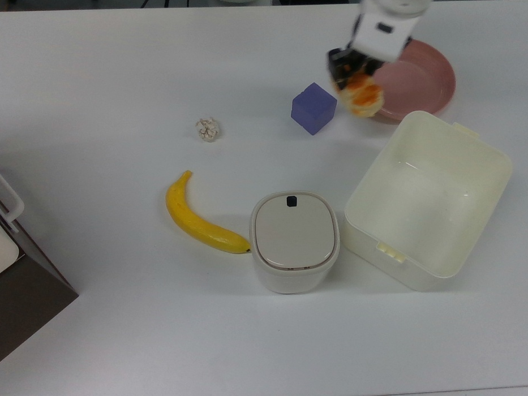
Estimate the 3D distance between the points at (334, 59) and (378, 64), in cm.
9.5
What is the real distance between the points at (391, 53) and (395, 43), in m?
0.013
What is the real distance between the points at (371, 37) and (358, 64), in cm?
13.2
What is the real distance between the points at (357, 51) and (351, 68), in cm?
4.3
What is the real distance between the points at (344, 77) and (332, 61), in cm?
5.9
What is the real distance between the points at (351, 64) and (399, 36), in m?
0.153
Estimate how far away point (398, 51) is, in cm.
64.9
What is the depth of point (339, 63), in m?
0.756
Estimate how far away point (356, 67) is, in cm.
78.8
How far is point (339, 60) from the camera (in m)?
0.756
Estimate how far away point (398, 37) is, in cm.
64.9
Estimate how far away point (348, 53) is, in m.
0.759
